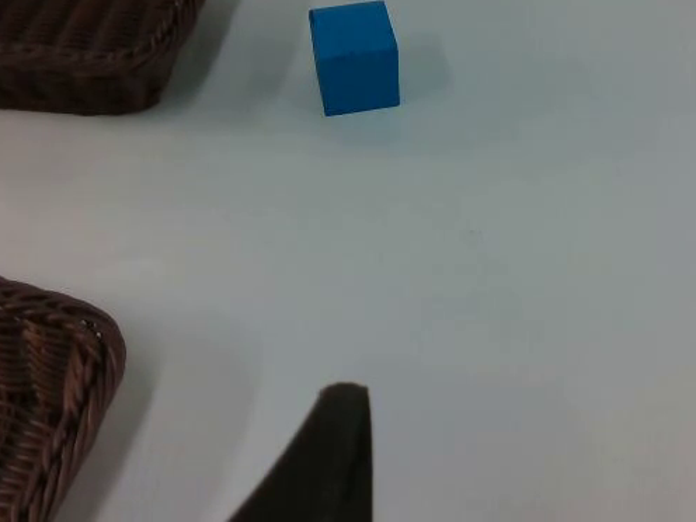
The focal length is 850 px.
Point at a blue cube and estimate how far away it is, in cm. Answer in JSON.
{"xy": [355, 44], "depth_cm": 51.6}
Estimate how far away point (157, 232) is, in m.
0.49
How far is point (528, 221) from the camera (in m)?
0.49
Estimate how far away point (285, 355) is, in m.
0.43
